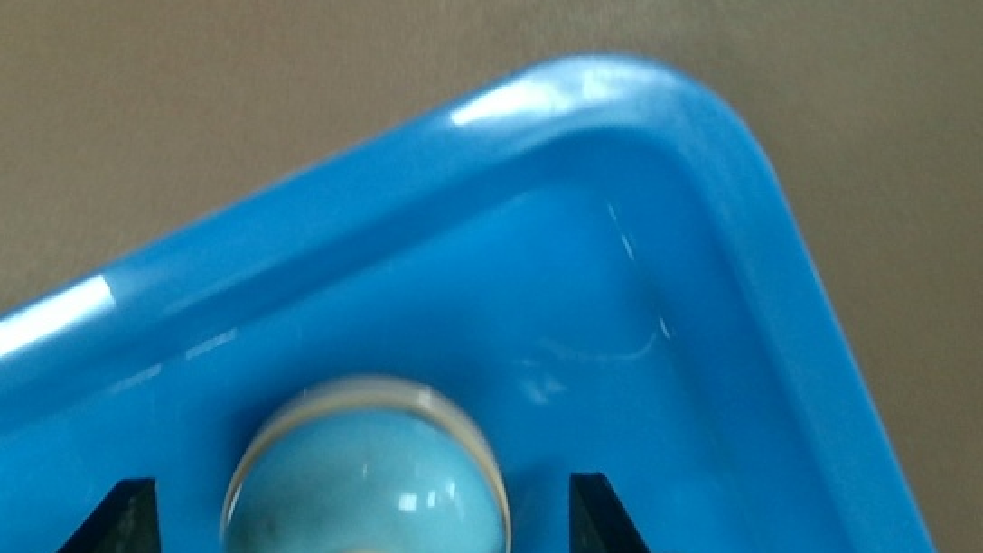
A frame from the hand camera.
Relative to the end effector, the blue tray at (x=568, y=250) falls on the right.
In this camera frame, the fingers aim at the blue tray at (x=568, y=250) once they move up.
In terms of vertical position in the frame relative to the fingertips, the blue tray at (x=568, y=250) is further up.
